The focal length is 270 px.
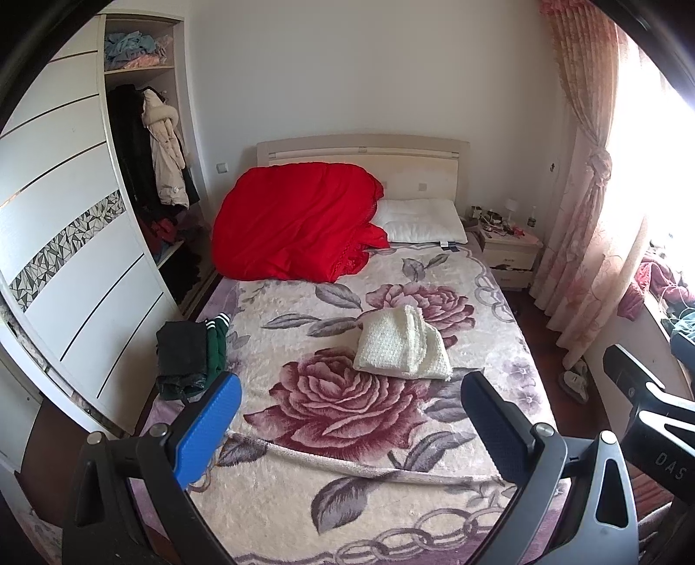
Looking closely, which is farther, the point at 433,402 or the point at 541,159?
the point at 541,159

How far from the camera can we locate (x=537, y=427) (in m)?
0.068

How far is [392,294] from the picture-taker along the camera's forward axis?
116.3 cm

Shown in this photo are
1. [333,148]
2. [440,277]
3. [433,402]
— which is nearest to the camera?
[433,402]

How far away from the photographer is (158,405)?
0.731 m

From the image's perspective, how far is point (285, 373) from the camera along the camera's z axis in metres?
0.855

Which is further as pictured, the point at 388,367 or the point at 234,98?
the point at 234,98

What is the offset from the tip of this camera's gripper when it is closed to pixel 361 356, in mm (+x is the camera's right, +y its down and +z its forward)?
(43, 161, 739)

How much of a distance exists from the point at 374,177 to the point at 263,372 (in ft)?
4.286

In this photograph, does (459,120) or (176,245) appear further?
(176,245)

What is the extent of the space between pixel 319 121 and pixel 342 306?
1301mm

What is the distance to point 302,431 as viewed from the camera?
27.33 inches

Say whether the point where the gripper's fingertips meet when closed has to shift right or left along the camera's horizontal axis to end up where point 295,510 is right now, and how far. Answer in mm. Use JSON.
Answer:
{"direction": "left", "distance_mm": 134}

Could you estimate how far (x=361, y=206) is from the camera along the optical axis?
4.548ft

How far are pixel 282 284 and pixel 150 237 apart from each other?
1.108 metres

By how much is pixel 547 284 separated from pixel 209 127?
2755mm

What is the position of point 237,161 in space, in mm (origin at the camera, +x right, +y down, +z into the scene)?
(-852, -1055, 1720)

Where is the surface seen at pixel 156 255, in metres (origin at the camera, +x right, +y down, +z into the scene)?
(-1.341, -0.294, 1.480)

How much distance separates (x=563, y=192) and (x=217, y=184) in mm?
2621

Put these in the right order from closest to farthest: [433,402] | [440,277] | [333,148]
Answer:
[433,402] → [440,277] → [333,148]

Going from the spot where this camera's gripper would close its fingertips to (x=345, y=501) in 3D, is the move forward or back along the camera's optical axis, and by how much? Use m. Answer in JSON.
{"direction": "forward", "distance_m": 0.400}

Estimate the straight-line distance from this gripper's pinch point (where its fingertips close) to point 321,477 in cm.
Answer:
63.6

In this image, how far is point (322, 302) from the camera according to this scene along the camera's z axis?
1138 millimetres

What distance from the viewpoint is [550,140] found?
4.211ft

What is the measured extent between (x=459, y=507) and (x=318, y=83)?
2.188 m

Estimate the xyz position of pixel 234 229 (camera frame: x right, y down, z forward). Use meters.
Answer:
(-0.599, -0.362, 1.275)

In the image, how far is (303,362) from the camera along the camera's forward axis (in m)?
0.890
